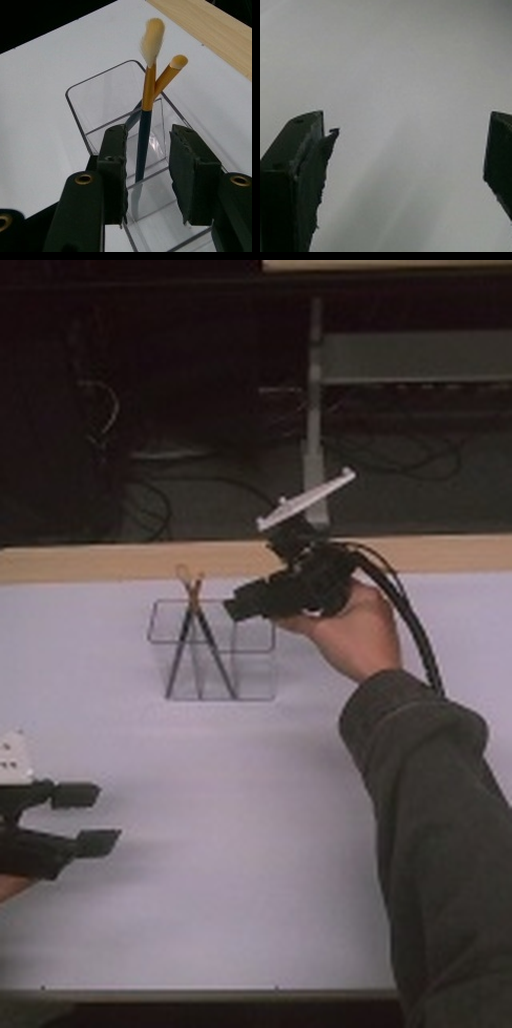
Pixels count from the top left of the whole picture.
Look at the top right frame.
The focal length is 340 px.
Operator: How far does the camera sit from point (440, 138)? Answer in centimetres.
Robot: 20.7 centimetres
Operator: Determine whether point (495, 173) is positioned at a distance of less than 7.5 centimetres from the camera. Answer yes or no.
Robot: no
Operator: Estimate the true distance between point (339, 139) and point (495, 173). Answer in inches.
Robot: 4.5 inches
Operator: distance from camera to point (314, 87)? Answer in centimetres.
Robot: 21.3 centimetres
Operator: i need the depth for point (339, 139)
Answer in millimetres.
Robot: 195 millimetres
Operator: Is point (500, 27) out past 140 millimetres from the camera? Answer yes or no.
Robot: yes
